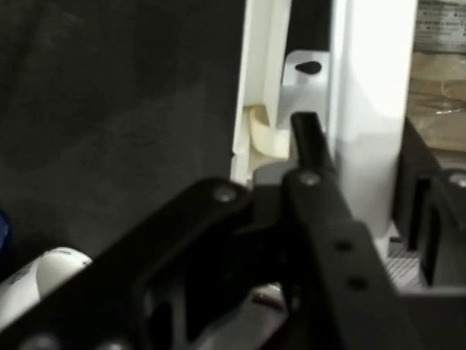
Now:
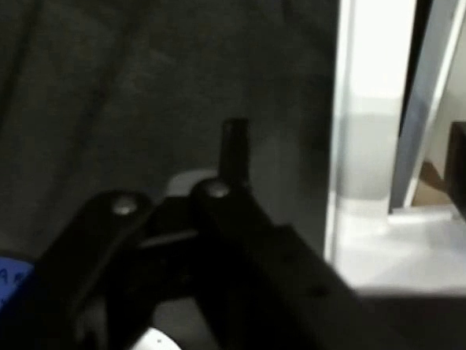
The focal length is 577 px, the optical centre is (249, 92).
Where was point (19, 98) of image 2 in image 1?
out of view
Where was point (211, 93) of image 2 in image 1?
[115, 49]
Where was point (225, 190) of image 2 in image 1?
on the gripper
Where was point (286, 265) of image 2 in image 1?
on the gripper
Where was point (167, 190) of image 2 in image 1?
[83, 131]
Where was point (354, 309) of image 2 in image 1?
on the gripper
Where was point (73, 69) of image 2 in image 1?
out of view
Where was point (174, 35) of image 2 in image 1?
[82, 0]
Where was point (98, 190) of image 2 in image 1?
[25, 130]
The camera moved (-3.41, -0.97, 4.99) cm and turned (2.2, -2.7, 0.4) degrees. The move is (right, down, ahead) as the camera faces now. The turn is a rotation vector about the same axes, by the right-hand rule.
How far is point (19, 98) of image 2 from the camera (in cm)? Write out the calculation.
In image 1: out of view, so can't triangulate
Depth: about 21.4 cm
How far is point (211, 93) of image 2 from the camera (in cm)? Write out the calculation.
In image 1: (115, 49)
Lens distortion: small
With the camera's turn undone = (115, 49) rotated by (-2.2, 2.7, -0.4) degrees = (143, 72)
Parallax in x = 143 - 211 = -68 px
Pixels from centre = 143 - 249 = -106 px
Depth = (focal length * move right - pixels from centre * move ahead) / parallax = (577 * (-3.41) - (-106) * 4.99) / (-68) = (-1967.57 - (-528.94)) / (-68) = -1438.63 / (-68) = 21.2 cm
